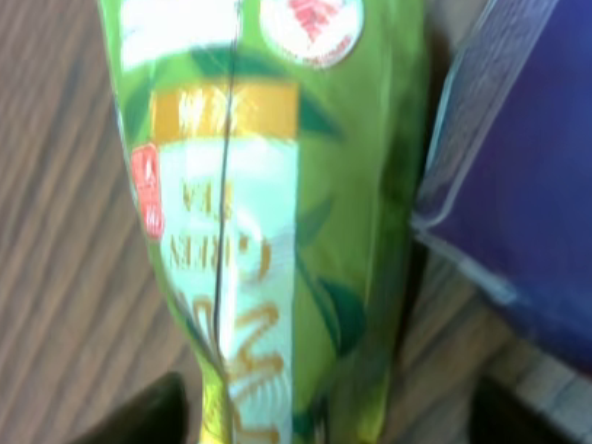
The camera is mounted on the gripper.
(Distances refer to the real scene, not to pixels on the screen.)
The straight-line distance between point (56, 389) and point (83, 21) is 110 millimetres.
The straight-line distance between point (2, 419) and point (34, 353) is 29 millimetres.
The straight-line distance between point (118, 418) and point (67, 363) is 85 millimetres.
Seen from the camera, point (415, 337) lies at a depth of 111 millimetres.
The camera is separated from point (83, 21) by 132 millimetres.
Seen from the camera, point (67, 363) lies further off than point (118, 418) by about 73 millimetres.
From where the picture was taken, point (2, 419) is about 159 millimetres away.
